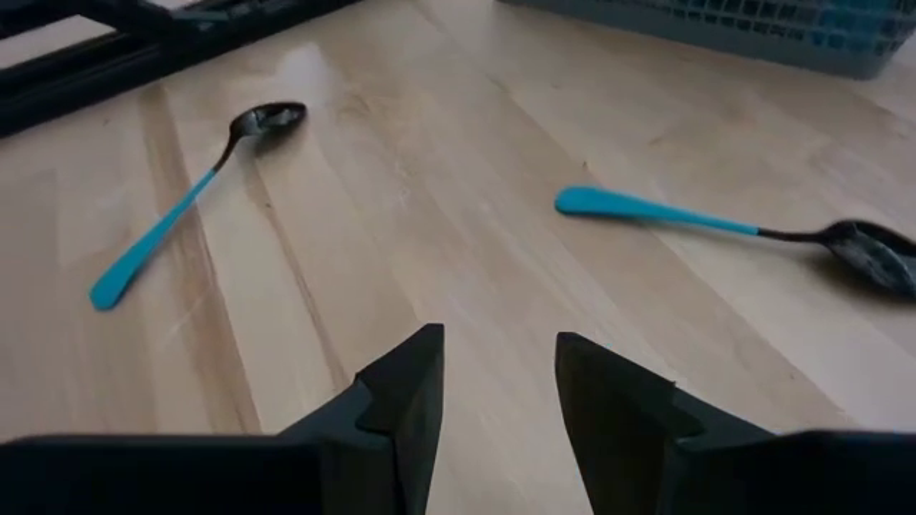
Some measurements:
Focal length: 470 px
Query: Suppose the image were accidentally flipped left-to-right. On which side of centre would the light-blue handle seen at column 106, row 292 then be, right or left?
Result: right
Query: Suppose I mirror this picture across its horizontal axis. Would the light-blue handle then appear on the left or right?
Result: left
